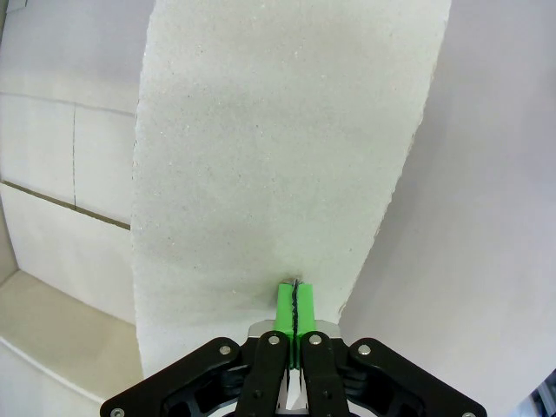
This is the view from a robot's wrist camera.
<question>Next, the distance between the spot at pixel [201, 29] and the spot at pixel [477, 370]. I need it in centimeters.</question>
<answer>approx 38.7 centimeters</answer>
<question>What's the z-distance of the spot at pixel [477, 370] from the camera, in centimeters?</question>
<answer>I'd say 27.2 centimeters.</answer>
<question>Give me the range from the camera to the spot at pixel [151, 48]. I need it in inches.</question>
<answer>3.3 inches, roughly.</answer>
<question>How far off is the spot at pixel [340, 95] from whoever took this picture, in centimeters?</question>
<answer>About 9.9 centimeters.</answer>
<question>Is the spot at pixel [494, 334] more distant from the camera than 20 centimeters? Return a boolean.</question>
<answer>True</answer>
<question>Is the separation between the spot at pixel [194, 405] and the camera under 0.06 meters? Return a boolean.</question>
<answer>False</answer>
